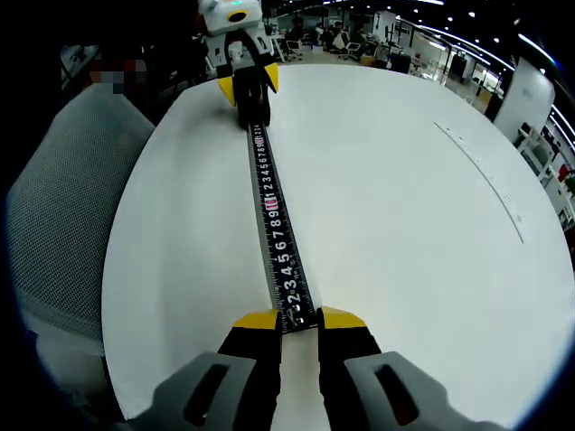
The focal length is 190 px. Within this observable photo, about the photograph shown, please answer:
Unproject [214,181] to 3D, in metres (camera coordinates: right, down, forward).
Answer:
(-0.081, -0.039, 0.201)

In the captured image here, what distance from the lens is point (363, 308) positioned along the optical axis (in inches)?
4.83

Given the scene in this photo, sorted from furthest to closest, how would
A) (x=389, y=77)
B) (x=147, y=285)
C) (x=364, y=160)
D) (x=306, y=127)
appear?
(x=389, y=77) → (x=306, y=127) → (x=364, y=160) → (x=147, y=285)

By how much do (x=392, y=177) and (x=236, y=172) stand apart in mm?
178

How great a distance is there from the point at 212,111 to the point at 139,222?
250 mm

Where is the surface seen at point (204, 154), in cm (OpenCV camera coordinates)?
(-11.1, -8.1, 23.1)

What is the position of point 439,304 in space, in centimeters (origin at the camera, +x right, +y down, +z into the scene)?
(13.2, 7.7, 11.3)

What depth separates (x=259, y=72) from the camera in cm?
20.5

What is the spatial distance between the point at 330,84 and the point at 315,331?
1.537ft

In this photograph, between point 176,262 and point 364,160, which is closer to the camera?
point 176,262

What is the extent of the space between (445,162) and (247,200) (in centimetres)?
28.8

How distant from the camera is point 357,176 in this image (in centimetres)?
19.4

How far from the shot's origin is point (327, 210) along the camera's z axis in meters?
0.172

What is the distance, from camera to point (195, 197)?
190 mm

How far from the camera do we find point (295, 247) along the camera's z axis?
0.460ft

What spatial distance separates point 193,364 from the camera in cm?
4.9

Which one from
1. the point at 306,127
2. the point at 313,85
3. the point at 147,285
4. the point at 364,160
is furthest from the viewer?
the point at 313,85

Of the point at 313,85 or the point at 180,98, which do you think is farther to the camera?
the point at 180,98

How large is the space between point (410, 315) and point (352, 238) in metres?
0.084

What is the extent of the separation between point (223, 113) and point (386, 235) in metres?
0.323

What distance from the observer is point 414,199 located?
0.572 ft

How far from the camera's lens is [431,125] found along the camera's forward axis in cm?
27.4

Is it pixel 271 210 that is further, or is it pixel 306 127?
pixel 306 127
